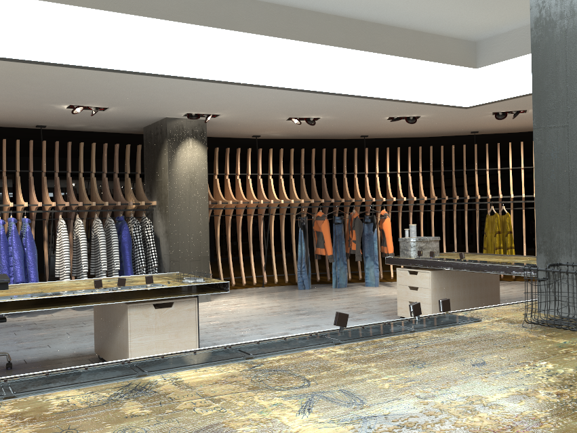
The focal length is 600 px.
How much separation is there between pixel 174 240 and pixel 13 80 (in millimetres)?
3324

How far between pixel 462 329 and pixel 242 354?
106 cm

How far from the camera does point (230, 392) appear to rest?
186 centimetres

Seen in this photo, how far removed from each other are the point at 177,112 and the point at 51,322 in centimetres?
326

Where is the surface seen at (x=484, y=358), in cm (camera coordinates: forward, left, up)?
(219, -72, -52)

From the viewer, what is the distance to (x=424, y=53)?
4911 mm

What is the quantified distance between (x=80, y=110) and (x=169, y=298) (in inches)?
163

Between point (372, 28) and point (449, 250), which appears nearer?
point (372, 28)

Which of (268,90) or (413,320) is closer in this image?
(413,320)

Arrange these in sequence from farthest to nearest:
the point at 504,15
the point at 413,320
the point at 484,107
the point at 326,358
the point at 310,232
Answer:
the point at 310,232, the point at 484,107, the point at 504,15, the point at 413,320, the point at 326,358

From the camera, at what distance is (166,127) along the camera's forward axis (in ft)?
29.2

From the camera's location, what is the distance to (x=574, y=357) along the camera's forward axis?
7.11 ft

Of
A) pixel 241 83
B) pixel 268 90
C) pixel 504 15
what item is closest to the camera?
pixel 504 15

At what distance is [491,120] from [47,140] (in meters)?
8.50

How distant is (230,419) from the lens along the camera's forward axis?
5.28ft

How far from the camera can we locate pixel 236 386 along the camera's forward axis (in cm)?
192

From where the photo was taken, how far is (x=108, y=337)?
5185mm

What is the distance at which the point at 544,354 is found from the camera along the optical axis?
7.32 feet

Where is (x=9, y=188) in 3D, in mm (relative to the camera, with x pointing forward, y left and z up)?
(15247, 7013, 699)

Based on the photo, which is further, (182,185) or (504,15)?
(182,185)

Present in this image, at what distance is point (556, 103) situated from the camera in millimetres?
3012

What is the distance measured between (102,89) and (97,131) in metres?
4.37

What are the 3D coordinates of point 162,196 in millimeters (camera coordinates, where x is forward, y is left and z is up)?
(9111, 1901, 307)
